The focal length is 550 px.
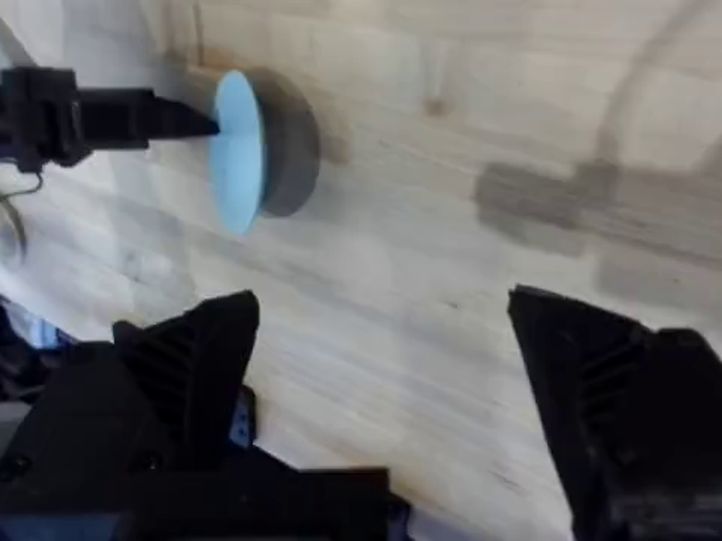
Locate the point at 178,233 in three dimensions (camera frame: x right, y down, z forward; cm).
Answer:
(-16.6, -3.4, 50.8)

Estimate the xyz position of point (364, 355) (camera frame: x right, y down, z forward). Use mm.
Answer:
(3, 66, 432)

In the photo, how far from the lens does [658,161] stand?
27.1cm

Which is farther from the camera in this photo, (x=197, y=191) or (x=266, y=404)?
(x=266, y=404)

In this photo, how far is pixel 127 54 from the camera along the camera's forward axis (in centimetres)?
46.3

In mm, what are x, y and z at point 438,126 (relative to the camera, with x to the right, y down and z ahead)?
(47, -87, 331)

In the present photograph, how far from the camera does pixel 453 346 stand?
0.38m

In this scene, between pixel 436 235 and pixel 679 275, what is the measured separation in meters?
0.14

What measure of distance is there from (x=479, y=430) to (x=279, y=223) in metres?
0.22

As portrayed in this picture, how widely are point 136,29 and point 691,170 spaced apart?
414mm

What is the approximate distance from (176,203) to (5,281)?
1.339 feet

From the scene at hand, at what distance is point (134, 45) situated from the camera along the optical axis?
453 mm

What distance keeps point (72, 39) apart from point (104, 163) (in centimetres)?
11.0

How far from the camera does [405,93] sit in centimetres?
33.5

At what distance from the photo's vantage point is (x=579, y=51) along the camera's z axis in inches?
10.80

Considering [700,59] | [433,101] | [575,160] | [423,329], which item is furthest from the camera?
[423,329]

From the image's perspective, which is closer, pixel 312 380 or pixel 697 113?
pixel 697 113

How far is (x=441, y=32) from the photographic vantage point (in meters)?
0.31

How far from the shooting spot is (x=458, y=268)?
35.8cm

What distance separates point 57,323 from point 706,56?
728mm

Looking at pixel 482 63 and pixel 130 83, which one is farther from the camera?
pixel 130 83

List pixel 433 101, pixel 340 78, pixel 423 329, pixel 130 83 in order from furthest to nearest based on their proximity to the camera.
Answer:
pixel 130 83, pixel 423 329, pixel 340 78, pixel 433 101

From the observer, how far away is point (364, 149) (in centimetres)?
36.5
